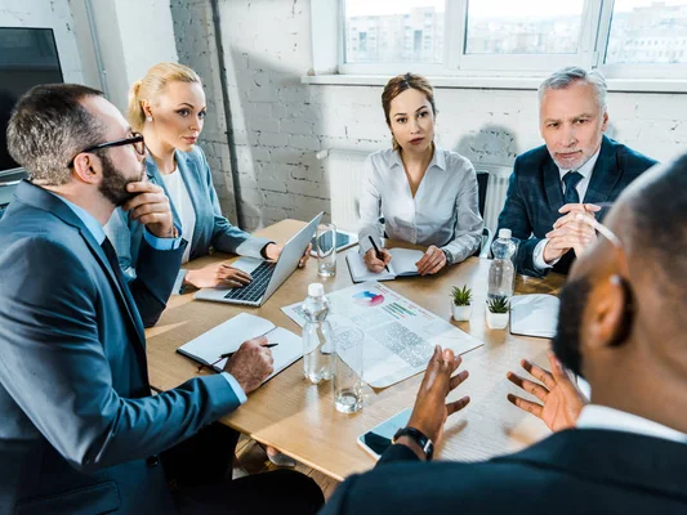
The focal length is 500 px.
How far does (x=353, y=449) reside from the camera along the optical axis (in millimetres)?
946

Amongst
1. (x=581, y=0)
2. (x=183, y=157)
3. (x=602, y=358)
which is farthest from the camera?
(x=581, y=0)

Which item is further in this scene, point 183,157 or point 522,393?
point 183,157

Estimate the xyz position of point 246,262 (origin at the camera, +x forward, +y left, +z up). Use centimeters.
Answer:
(185, 36, -2)

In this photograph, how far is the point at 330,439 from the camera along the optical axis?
97 cm

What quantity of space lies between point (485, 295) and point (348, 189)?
184 cm

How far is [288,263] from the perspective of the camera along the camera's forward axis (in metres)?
1.60

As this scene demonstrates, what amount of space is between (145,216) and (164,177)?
2.20 feet

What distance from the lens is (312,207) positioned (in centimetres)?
350

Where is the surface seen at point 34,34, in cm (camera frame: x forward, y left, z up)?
(273, 168, 121)

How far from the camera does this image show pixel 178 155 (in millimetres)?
2025

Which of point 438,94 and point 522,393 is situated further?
point 438,94

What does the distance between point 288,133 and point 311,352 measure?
245cm

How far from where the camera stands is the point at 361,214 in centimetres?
221

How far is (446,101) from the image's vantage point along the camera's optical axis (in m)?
2.78

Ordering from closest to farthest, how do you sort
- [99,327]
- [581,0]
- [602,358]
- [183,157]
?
[602,358], [99,327], [183,157], [581,0]

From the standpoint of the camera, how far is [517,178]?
1.92m

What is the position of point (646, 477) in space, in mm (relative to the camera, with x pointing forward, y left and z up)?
(386, -240, -174)

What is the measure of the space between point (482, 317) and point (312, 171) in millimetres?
2221

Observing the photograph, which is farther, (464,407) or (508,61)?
(508,61)

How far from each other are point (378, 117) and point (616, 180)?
1.62 metres

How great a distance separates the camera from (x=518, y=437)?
3.14 feet

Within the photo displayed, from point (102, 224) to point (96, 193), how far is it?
0.29ft
